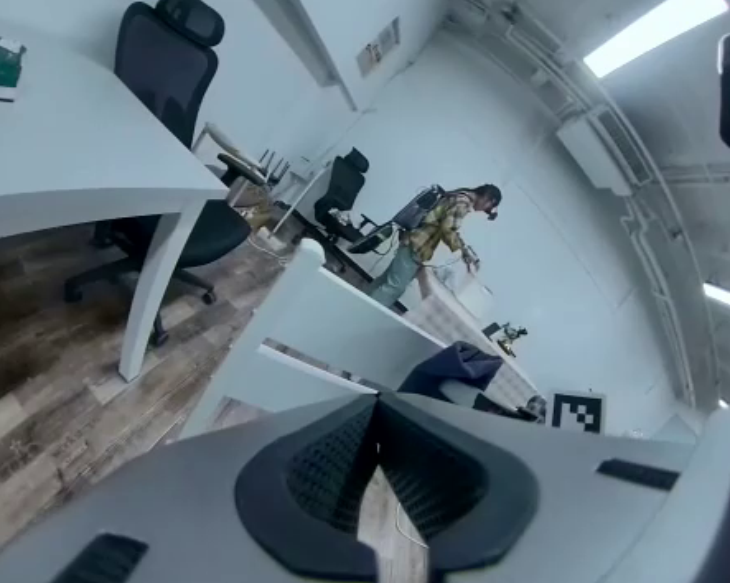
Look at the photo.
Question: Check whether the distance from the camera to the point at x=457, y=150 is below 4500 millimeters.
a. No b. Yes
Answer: b. Yes

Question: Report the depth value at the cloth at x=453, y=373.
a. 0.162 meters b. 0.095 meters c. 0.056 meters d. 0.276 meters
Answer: d. 0.276 meters

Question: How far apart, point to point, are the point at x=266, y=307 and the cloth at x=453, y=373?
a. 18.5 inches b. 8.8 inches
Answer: b. 8.8 inches

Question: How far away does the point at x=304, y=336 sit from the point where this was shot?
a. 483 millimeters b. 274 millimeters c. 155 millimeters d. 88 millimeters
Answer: b. 274 millimeters

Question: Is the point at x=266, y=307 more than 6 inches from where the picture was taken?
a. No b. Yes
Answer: b. Yes

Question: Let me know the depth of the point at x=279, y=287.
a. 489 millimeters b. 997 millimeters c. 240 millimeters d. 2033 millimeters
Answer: c. 240 millimeters

